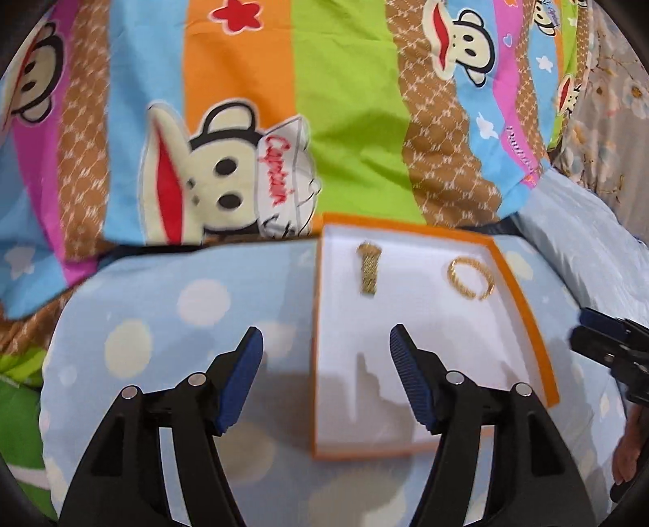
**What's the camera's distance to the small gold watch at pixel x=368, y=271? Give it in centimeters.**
22.2cm

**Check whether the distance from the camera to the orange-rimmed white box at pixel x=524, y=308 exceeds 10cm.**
yes

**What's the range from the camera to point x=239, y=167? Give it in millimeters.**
240mm

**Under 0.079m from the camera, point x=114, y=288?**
no

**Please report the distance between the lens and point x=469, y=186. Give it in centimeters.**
30.0cm

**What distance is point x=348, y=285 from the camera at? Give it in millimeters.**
216mm

